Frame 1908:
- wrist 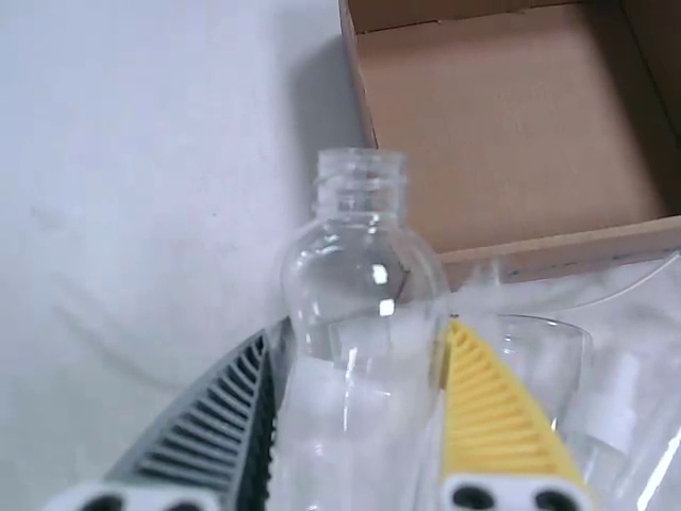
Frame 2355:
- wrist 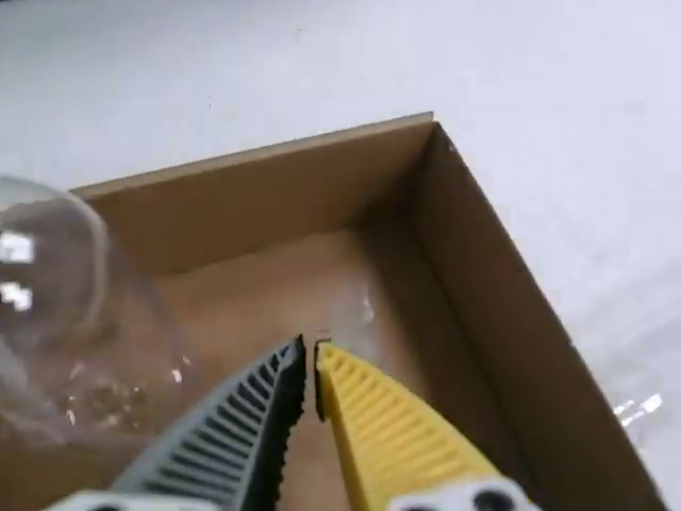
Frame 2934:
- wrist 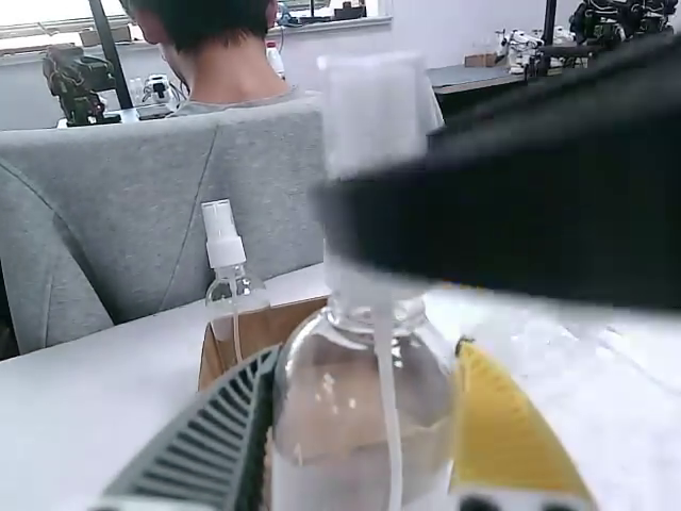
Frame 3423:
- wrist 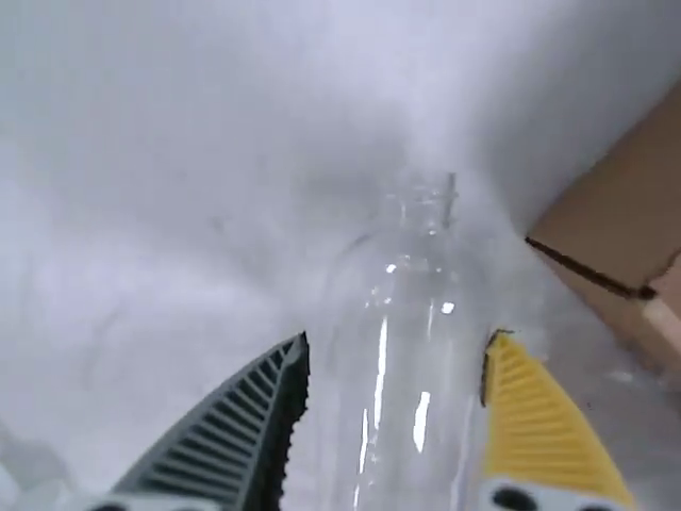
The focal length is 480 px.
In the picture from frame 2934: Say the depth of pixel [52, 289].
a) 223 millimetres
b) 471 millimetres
b)

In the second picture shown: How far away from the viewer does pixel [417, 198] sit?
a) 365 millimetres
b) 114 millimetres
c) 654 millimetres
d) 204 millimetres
d)

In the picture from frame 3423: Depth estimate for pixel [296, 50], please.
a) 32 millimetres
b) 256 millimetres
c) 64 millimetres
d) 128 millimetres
d)

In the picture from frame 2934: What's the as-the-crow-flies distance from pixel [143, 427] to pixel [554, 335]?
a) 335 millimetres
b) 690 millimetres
a)

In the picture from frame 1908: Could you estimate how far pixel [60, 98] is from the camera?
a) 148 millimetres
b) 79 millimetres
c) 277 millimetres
c)

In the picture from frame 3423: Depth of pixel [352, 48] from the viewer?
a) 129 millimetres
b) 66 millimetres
a)

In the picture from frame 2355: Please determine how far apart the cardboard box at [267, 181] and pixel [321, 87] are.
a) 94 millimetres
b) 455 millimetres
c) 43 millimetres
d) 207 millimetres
a)

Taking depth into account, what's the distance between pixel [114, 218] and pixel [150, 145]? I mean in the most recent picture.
24 millimetres.

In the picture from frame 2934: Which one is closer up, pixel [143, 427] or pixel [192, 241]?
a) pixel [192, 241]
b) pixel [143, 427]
b)

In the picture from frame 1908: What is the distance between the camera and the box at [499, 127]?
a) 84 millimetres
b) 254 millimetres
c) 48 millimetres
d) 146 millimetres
b)

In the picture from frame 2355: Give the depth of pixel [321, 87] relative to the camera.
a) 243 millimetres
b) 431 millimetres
a)

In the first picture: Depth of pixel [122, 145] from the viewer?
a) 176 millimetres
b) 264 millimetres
b)

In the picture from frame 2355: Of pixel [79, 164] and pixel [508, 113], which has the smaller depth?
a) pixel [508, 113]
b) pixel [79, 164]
b)

